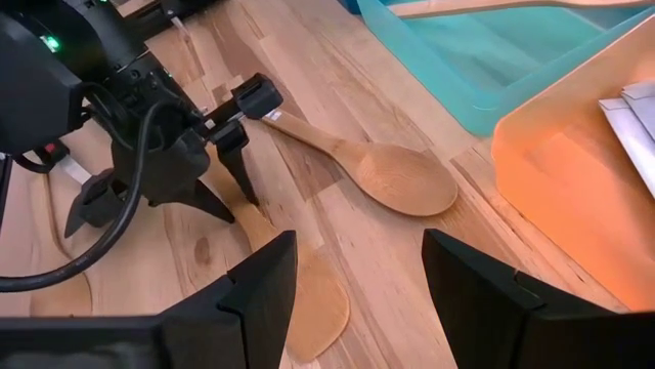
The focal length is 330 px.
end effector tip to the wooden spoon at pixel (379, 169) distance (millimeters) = 197
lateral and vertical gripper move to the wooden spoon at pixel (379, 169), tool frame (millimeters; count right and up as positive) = [30, -36]
